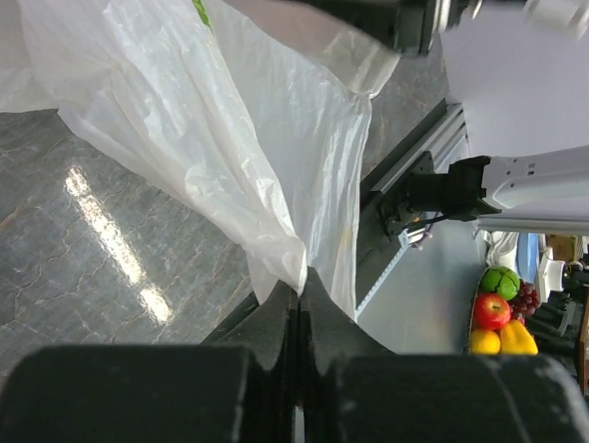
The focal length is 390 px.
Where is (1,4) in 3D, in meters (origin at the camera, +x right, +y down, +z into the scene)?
(-0.185, -0.137, 0.252)

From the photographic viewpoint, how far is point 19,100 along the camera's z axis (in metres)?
0.261

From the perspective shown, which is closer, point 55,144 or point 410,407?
point 410,407

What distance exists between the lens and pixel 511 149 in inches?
32.82

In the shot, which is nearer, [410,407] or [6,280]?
[410,407]

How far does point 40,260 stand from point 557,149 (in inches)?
34.94

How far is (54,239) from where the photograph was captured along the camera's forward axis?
0.917 ft

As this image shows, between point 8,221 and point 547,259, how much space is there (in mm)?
1525

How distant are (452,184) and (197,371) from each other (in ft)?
1.976

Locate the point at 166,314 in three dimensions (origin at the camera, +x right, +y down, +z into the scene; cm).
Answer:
(-11.3, 8.2, 34.7)

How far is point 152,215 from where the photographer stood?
1.092ft

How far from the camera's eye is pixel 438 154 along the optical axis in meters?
0.755

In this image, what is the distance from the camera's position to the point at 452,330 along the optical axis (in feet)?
2.810

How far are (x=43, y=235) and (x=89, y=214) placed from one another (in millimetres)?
34

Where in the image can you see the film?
(230, 136)

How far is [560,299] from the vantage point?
2.665m

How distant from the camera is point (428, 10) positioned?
0.614 ft
